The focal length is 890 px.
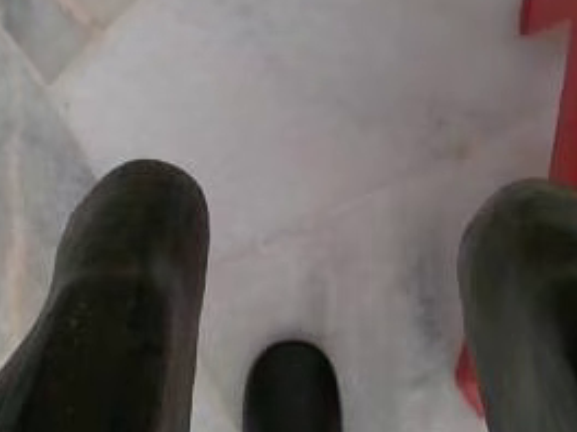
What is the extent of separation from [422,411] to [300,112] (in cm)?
23.9

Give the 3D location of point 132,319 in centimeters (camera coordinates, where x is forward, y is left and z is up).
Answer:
(7.1, 1.3, -0.8)

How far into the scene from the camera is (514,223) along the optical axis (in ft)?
0.312

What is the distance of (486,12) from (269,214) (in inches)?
9.02

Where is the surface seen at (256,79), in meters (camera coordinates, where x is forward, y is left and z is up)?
(0.665, 0.024, 0.103)

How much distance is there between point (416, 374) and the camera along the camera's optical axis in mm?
650

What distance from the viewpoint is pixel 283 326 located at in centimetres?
65.0

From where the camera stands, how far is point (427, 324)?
2.145 feet

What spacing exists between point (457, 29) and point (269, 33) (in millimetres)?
144

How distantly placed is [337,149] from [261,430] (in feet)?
0.698

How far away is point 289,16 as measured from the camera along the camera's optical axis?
2.200 feet

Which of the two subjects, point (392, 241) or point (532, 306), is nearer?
point (532, 306)

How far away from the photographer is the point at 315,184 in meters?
0.660

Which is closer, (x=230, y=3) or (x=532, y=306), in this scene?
(x=532, y=306)

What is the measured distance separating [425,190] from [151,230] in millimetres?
587

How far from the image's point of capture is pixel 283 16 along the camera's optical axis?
0.670 metres

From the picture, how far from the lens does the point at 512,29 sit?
67.5 cm

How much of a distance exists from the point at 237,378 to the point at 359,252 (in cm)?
12.9

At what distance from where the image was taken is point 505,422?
0.089m

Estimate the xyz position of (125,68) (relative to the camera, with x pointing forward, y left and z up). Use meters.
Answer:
(0.663, 0.124, 0.112)
